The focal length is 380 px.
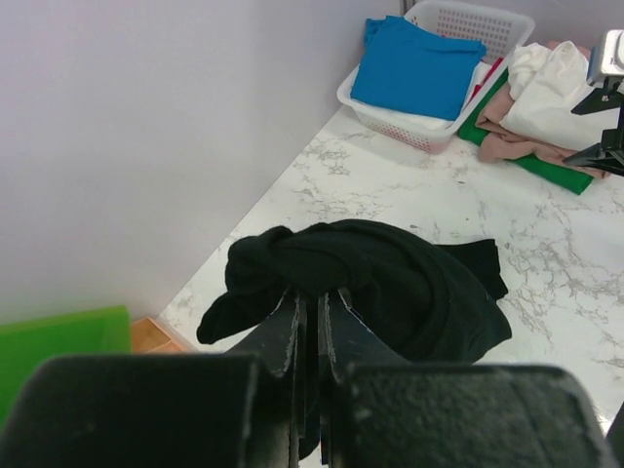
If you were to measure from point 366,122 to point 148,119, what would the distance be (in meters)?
0.463

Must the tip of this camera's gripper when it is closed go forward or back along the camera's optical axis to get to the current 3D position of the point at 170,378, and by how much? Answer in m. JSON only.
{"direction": "back", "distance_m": 0.116}

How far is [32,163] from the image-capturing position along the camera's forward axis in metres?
0.468

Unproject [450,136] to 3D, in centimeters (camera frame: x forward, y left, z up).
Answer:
(71.8, -25.1, 18.6)

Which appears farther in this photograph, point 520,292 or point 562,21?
point 562,21

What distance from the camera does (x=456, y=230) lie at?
2.254ft

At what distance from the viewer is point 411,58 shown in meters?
0.802

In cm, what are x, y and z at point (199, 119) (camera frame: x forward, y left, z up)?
(62.5, 19.4, 19.0)

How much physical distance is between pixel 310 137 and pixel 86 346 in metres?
0.595

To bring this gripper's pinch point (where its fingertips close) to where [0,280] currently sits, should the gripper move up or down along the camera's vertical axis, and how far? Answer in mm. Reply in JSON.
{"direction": "down", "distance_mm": 41}

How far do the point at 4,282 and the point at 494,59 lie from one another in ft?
3.221

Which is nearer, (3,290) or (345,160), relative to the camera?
(3,290)

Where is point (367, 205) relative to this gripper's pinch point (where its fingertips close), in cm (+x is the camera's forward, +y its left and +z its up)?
(61.1, -10.0, 7.9)

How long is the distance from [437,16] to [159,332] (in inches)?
35.17

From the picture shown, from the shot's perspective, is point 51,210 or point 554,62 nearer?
point 51,210

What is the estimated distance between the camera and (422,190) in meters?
0.743

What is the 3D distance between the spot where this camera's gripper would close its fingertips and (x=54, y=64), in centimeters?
47.3

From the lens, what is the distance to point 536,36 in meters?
0.770

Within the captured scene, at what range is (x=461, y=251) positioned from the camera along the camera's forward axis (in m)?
0.648

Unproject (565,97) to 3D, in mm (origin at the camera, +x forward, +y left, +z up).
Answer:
(657, -430, 241)

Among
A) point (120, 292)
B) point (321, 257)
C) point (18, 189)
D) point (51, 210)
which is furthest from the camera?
point (120, 292)

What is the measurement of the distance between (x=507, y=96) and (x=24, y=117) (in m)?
0.754

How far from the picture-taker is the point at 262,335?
8.7 centimetres

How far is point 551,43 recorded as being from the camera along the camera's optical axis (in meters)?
0.711

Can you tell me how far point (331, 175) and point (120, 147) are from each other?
1.363 ft

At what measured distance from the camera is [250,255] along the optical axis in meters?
0.146

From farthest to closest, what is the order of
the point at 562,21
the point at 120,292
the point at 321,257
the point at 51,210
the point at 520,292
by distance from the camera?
1. the point at 562,21
2. the point at 120,292
3. the point at 520,292
4. the point at 51,210
5. the point at 321,257
